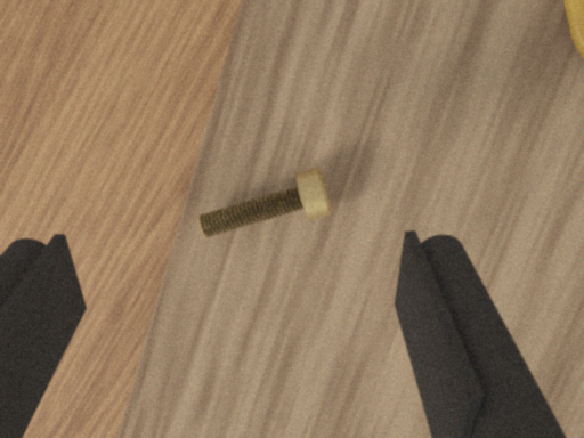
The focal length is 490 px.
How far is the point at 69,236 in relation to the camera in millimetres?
170

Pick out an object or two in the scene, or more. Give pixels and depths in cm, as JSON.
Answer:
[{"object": "bolt", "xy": [272, 205], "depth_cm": 15.0}]

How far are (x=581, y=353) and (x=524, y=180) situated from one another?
0.197 ft

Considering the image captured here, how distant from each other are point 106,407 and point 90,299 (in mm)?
41

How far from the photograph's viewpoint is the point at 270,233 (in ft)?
0.532

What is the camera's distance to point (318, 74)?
6.01 inches

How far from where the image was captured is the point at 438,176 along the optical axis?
6.08 inches

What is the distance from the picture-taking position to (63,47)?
0.524ft

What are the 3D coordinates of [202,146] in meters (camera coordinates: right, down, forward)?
(-0.029, -0.023, 0.159)

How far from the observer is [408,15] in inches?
5.81

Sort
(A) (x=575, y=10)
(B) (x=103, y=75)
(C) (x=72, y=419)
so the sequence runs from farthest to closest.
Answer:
(C) (x=72, y=419)
(B) (x=103, y=75)
(A) (x=575, y=10)

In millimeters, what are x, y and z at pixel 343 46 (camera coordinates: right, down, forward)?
(16, -53, 151)

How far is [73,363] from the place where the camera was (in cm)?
17.8

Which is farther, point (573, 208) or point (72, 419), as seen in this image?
point (72, 419)

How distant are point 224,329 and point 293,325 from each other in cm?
2.4

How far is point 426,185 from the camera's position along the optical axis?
15.5 centimetres

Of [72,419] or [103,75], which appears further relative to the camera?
[72,419]

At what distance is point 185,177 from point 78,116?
0.134 ft
